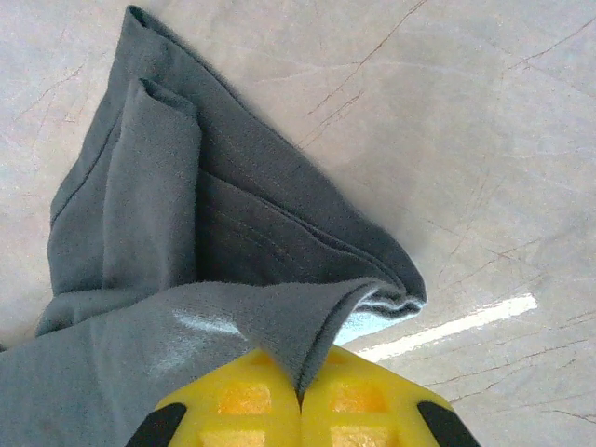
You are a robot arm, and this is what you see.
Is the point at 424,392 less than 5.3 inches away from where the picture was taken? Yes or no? Yes
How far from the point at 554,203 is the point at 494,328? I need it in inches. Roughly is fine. Straight line: 2 inches.
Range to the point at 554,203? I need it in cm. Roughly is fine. Its depth is about 12 centimetres.
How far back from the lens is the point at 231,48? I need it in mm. 135 millimetres from the camera.
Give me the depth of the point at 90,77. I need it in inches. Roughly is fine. That's 6 inches.
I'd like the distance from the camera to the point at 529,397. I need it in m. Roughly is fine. Approximately 0.15 metres.
